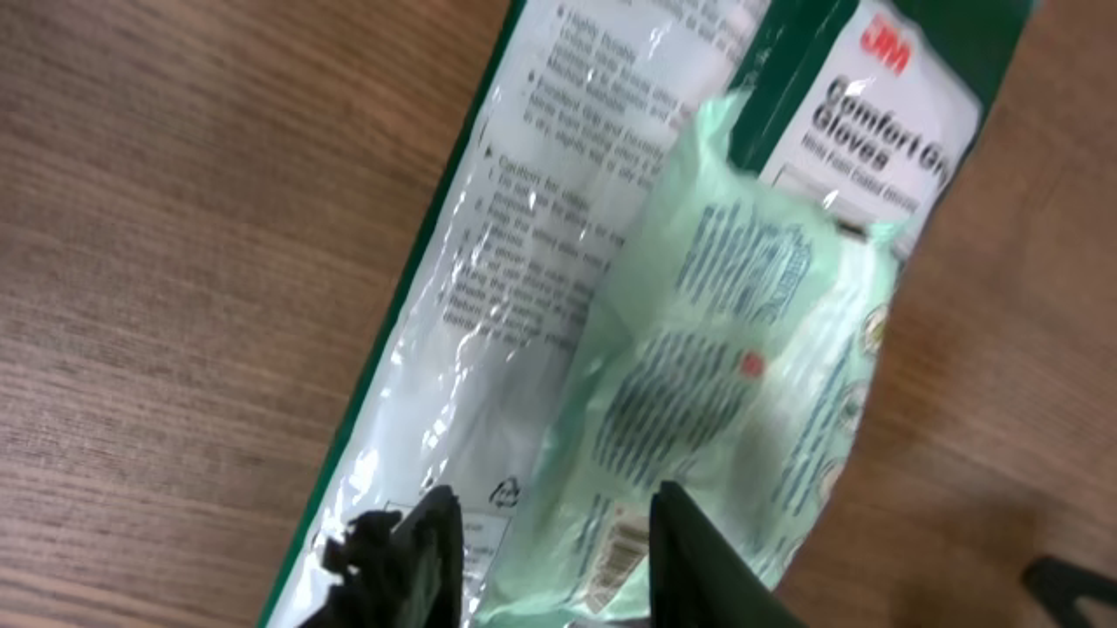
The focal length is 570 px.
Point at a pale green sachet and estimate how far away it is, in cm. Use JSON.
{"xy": [726, 354], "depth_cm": 11.6}
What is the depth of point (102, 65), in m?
0.112
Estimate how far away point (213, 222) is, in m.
0.123
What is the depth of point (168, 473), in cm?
13.1
